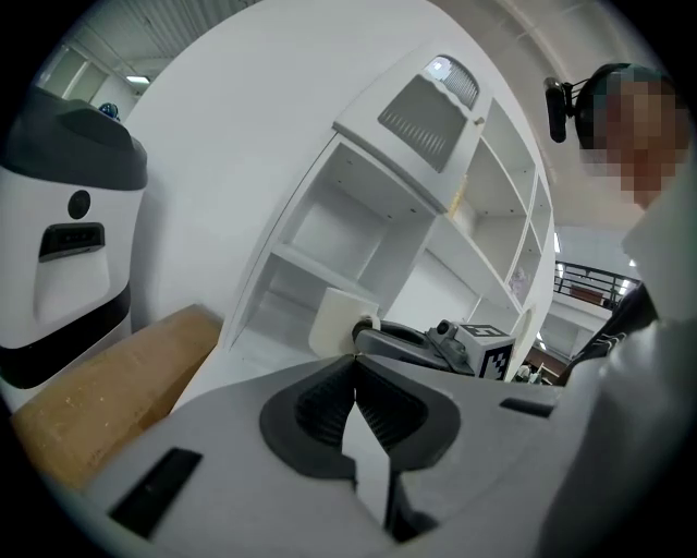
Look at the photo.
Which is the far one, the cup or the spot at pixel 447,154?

spot at pixel 447,154

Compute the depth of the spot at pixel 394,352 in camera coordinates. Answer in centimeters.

15.3

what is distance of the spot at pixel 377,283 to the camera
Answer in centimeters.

43.5

